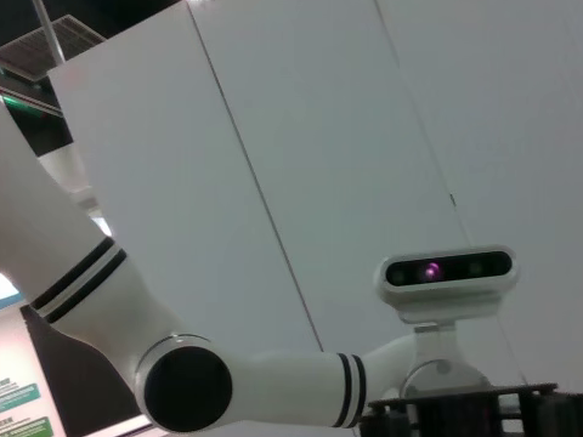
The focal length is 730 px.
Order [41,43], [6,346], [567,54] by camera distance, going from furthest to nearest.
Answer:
1. [6,346]
2. [41,43]
3. [567,54]

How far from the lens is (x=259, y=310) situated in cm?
142.5

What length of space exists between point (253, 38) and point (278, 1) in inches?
3.23

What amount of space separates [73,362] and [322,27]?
3.818m

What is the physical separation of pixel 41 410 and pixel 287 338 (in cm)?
394.9

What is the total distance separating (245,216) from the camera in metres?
1.427

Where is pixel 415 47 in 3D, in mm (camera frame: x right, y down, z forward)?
(224, -306, 1326)

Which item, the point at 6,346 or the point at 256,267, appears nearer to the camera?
the point at 256,267

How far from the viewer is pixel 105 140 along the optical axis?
152.4 cm

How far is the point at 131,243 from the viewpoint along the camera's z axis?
4.941 ft

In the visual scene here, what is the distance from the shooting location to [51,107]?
171.13 inches

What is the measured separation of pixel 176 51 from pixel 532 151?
70.5 centimetres

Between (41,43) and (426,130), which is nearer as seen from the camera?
(426,130)

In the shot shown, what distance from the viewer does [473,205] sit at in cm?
129.7

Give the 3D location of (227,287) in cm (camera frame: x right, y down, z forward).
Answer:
(-12.5, 13.5, 144.3)

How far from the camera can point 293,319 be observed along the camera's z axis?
1.406 metres

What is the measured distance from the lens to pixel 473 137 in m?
1.296

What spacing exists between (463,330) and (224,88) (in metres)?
0.646

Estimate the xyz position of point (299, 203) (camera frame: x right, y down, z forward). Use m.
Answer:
(0.015, -0.029, 1.394)

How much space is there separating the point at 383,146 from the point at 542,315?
0.413m

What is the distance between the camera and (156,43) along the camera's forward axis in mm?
1487

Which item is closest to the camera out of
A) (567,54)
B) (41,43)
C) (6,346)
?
(567,54)
